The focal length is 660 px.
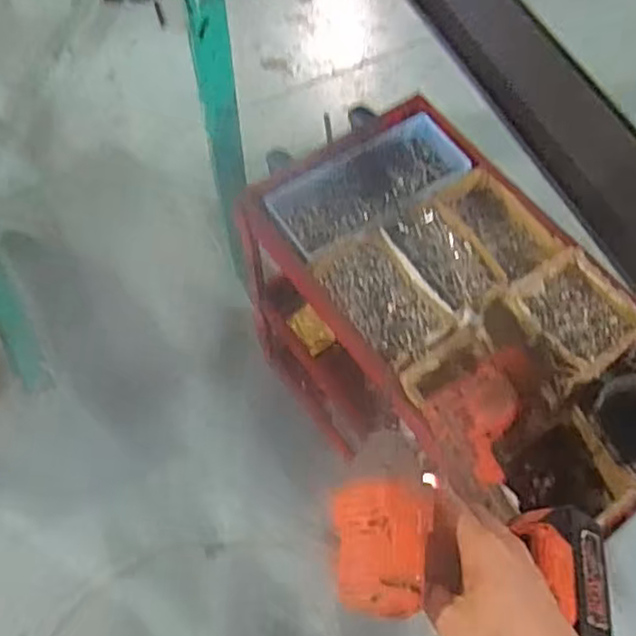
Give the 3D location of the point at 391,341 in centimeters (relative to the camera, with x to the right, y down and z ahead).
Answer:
(10.2, 3.2, 91.3)

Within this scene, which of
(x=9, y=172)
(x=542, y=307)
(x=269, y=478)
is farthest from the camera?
(x=9, y=172)

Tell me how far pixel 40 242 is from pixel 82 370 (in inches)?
16.43

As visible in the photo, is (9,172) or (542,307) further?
(9,172)

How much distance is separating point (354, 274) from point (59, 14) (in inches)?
64.90

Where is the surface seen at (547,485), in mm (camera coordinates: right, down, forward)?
(291, 212, 834)

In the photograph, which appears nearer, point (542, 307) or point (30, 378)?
point (542, 307)

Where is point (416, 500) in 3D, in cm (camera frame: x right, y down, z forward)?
(6.9, 12.8, 46.3)

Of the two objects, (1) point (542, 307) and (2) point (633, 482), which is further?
(1) point (542, 307)

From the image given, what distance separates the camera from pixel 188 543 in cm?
142.3

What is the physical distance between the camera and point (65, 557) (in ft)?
4.575

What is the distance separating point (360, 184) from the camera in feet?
3.290

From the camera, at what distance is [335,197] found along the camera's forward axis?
3.260 feet

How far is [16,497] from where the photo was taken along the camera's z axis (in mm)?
1404

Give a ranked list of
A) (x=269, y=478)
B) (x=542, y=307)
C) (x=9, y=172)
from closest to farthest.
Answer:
(x=542, y=307) < (x=269, y=478) < (x=9, y=172)

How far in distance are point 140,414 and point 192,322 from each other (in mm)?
265

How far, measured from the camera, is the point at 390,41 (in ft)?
6.742

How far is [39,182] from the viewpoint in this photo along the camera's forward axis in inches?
71.99

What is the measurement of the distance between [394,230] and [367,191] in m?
0.104

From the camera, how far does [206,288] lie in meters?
1.678

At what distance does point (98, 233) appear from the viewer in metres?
1.792

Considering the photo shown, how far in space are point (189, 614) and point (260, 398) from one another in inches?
18.64

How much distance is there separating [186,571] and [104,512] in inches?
8.70
